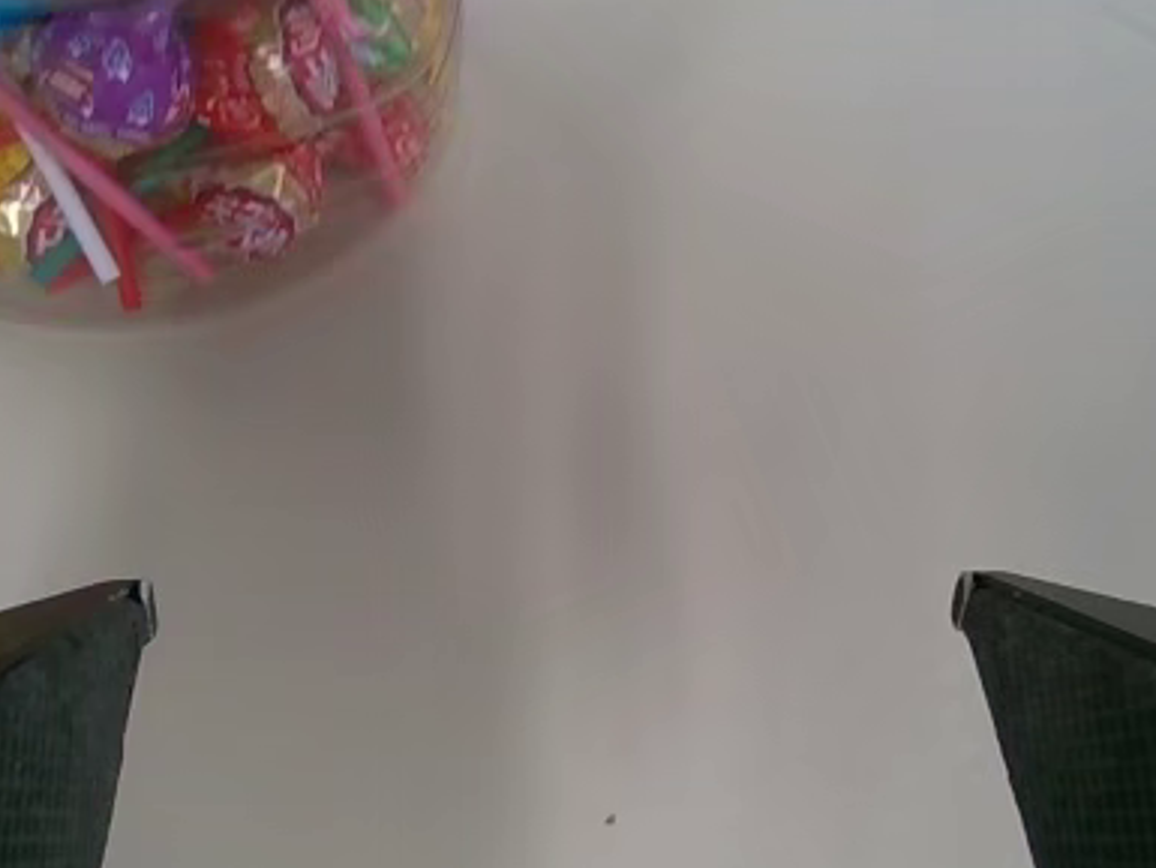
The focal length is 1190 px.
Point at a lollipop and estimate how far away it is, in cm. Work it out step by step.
Position in the image: (109, 67)
Edges: (33, 87), (191, 76)
Size in the image = √((191 - 33)² + (87 - 76)²) = 158 px
True size ≈ 2.3 cm
Depth = focal length · true size / size in the image = 1190 · 2.3 / 158 = 17.3 cm
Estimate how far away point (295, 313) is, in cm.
22.4
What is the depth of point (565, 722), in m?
0.186
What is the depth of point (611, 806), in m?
0.179
